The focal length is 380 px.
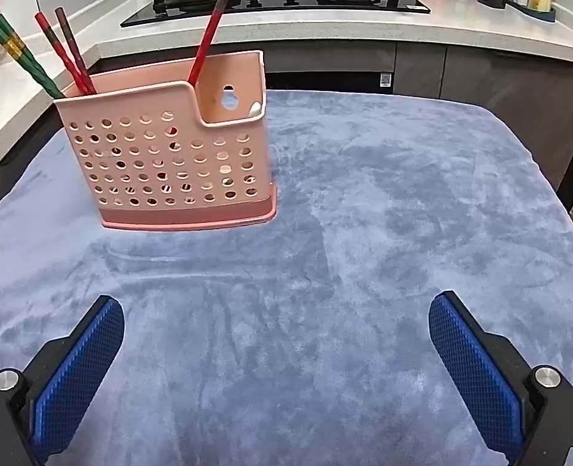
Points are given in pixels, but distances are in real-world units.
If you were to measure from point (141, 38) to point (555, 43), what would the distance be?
97.6 centimetres

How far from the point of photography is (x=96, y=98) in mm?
261

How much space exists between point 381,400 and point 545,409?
0.190 metres

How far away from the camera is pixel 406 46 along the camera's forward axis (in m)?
0.715

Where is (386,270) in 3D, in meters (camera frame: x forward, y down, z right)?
(0.301, 0.032, 0.081)

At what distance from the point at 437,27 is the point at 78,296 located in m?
0.796

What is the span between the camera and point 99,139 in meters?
0.291

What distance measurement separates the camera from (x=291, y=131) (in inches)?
18.18

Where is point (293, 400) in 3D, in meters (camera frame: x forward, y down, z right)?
(0.236, 0.112, 0.005)

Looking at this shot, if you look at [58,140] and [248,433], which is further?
[58,140]

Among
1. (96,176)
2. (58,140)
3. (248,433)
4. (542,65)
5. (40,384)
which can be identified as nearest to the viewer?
(40,384)

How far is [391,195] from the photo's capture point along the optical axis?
0.362 meters

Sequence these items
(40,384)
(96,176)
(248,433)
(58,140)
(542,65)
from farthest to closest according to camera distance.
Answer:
(542,65) > (58,140) > (96,176) > (248,433) > (40,384)

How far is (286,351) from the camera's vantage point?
0.857 feet

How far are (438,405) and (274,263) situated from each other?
0.173 metres

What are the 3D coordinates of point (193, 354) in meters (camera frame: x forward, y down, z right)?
(0.263, 0.090, -0.067)

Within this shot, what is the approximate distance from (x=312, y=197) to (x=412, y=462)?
0.837ft

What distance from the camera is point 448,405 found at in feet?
0.722

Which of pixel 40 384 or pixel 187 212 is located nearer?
pixel 40 384

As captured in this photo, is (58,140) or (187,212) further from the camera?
(58,140)

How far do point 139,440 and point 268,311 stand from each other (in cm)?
13.7

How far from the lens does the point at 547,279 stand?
27.4 centimetres

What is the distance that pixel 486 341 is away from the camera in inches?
3.23
